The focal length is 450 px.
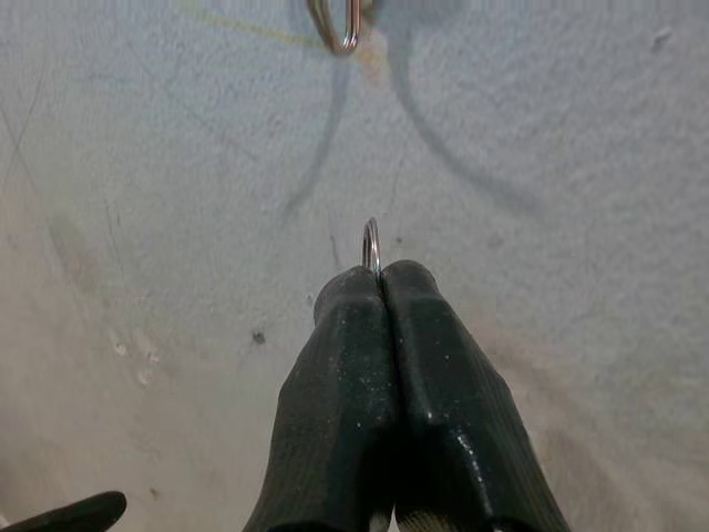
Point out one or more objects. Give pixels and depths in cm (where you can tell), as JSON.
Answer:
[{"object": "hook", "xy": [352, 36], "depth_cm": 14.1}, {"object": "silver key ring", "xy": [371, 243]}]

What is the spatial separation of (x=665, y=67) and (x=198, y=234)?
0.641ft

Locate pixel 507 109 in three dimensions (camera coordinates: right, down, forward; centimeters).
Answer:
(4.3, -4.2, 12.3)

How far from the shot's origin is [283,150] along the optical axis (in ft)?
0.570

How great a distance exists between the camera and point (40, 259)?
1.183 feet

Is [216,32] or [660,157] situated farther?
[216,32]

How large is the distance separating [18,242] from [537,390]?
1.367ft

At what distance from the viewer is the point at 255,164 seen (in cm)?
18.5

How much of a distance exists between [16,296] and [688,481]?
521mm

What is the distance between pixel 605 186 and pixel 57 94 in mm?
285

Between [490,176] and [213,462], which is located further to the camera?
[213,462]

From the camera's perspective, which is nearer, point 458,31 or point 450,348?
point 450,348

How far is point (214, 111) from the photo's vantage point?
7.35 inches

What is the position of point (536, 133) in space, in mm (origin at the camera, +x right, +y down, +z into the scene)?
(50, -34, 121)

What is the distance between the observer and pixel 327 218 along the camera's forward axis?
17.4 cm

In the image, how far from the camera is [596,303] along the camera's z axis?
0.420 ft

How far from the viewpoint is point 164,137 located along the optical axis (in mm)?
212

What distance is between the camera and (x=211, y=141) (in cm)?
19.5
